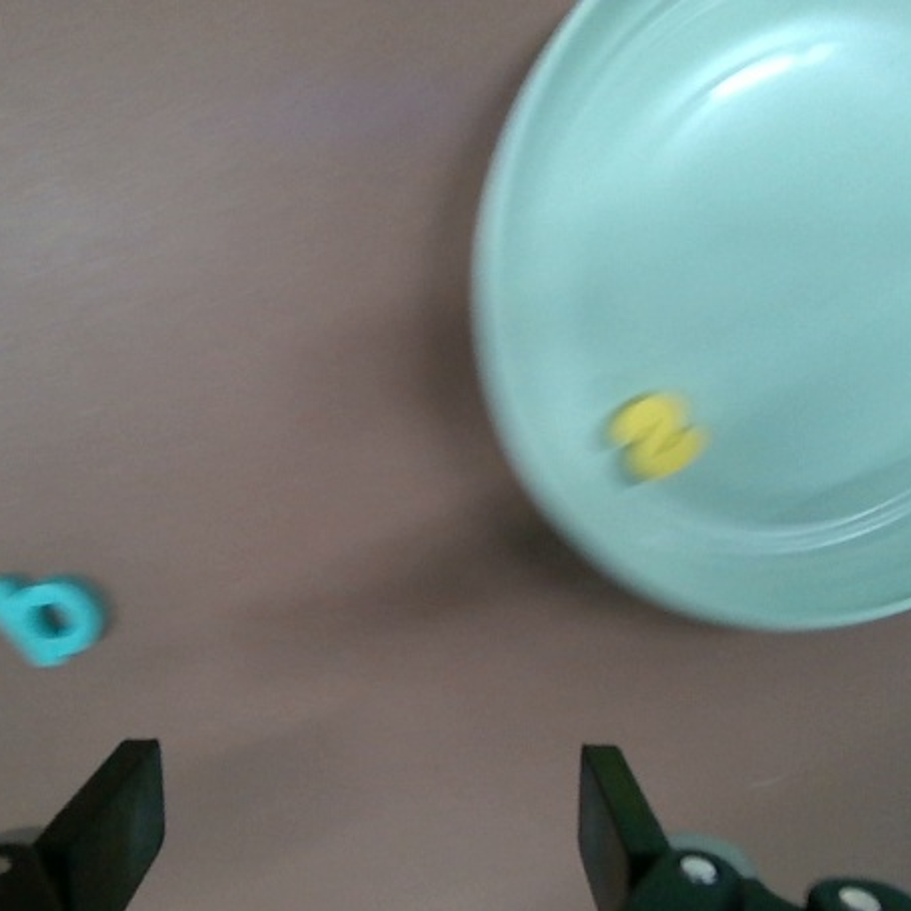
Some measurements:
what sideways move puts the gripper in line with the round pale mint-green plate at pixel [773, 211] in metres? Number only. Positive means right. +0.108
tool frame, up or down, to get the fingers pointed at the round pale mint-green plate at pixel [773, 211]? up
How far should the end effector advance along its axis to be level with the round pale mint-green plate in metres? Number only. 0.066
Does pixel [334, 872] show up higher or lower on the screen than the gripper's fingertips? lower
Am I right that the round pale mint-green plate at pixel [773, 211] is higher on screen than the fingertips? yes
